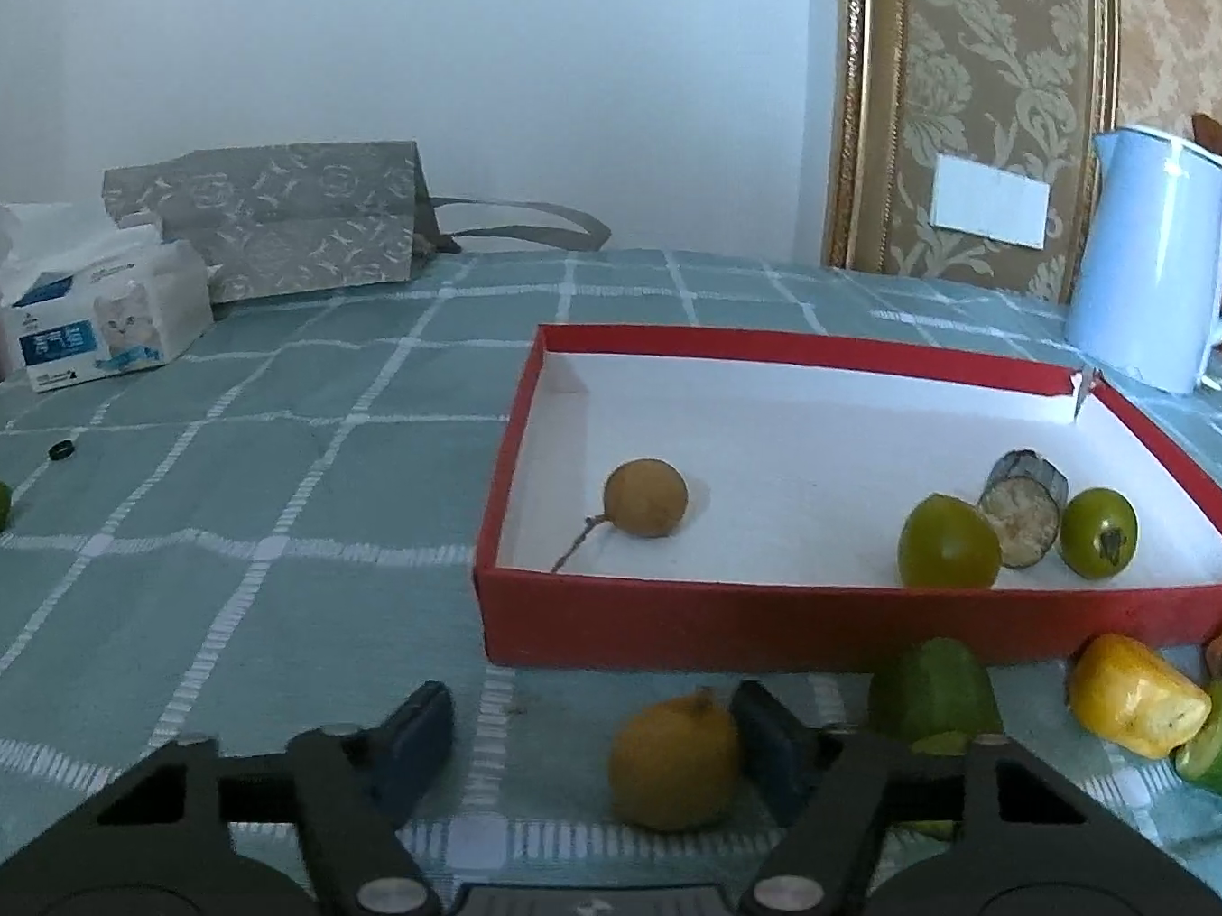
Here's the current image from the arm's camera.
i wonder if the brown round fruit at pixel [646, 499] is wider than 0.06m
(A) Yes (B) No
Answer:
B
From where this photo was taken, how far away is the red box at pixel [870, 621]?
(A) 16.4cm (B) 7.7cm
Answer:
A
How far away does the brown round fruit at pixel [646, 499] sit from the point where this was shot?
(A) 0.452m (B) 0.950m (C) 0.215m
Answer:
C
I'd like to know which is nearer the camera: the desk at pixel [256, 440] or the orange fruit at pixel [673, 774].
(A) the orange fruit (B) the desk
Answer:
A
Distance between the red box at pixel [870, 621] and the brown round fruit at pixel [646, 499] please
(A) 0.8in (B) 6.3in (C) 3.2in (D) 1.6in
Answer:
C
